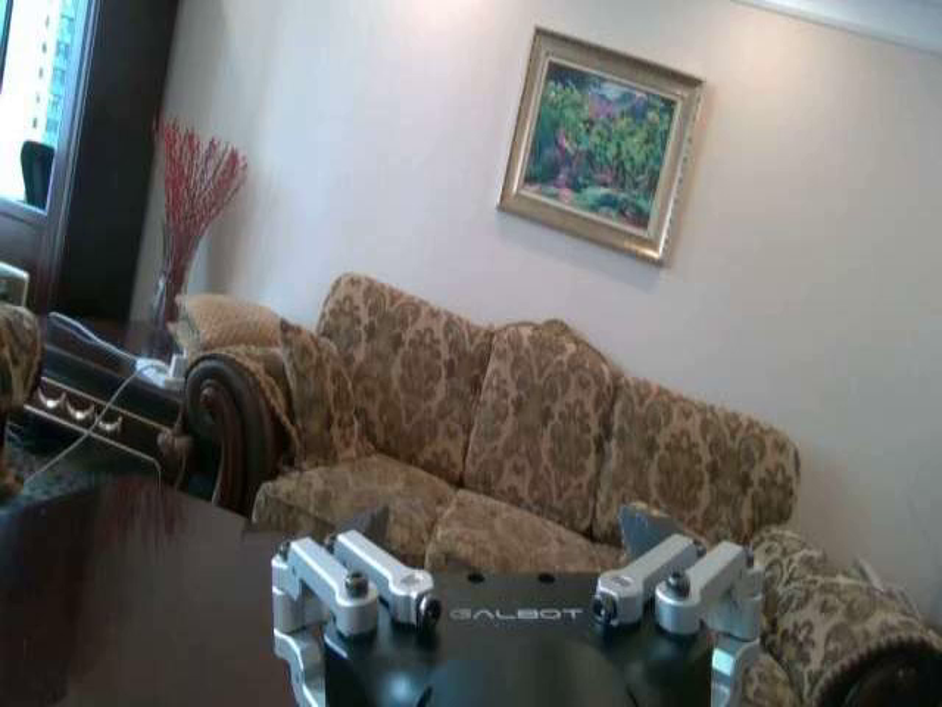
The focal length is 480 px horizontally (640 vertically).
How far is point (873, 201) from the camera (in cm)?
212.9
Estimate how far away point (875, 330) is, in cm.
213.3
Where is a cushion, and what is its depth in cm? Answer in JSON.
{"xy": [545, 408], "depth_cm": 198.4}
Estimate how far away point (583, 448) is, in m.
1.960
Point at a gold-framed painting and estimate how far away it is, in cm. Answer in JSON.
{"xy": [607, 118], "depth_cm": 222.2}
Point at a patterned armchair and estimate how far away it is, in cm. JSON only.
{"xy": [502, 441], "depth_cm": 197.7}
